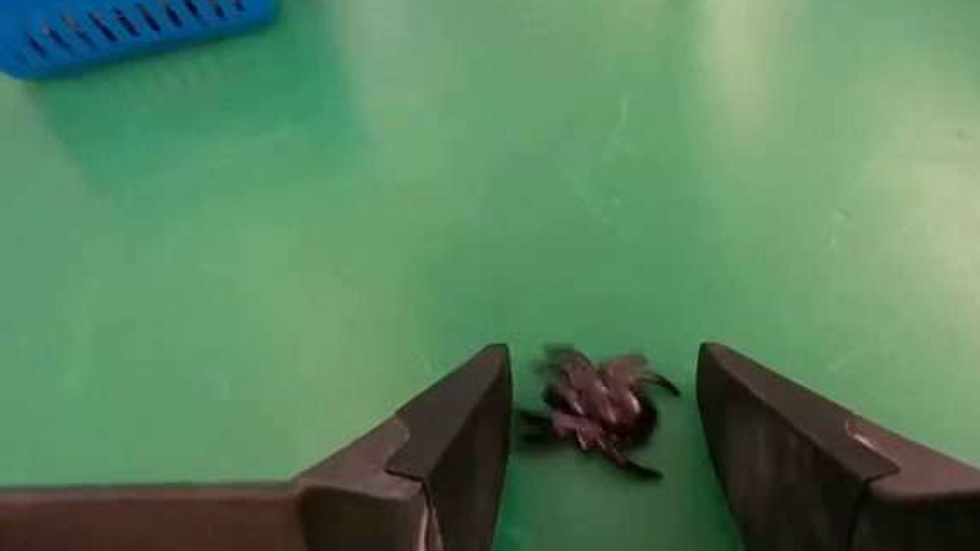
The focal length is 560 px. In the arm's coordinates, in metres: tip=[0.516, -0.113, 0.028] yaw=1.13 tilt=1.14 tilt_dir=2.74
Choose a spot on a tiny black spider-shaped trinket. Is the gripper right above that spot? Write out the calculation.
Tiny black spider-shaped trinket: pixel (602, 416)
Where the gripper would land: (604, 381)
Gap right in the picture ≈ -0.001 m
Gap up in the picture ≈ -0.008 m
Picture right, in the arm's axes = (cos(yaw), sin(yaw)) = (cos(1.13), sin(1.13)) = (0.427, 0.904)
Picture up, in the arm's axes = (-sin(yaw), cos(yaw)) = (-0.904, 0.427)
Move = gap right × picture right + gap up × picture up = -0.001 × (0.427, 0.904) + (-0.008) × (-0.904, 0.427) = (0.007, -0.004) m
Goal = tip + move = (0.516, -0.113) + (0.007, -0.004) = (0.523, -0.117) m
Length of the move = √(0.007² + (-0.004)²) = 0.008 m
Lined up (within 0.02 m)? 0.008 < 0.02, so yes
